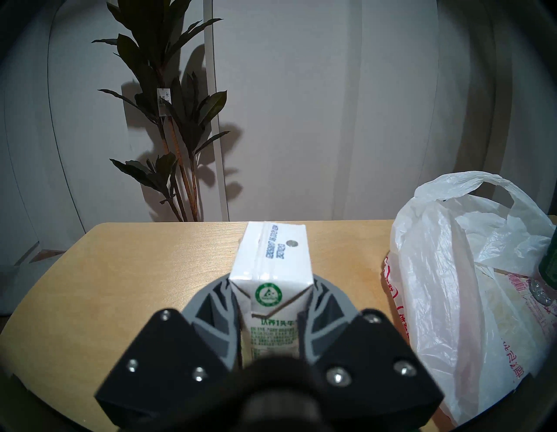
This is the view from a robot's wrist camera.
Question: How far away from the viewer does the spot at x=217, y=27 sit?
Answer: 104.2cm

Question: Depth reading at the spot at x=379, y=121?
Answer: 114.4cm

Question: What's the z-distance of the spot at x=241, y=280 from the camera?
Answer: 9.5cm

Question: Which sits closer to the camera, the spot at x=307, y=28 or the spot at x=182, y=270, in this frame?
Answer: the spot at x=182, y=270

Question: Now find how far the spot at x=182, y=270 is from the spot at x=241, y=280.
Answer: 20.1cm

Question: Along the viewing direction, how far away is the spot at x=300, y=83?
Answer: 120.7cm

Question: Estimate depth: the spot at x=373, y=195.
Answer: 136.0cm

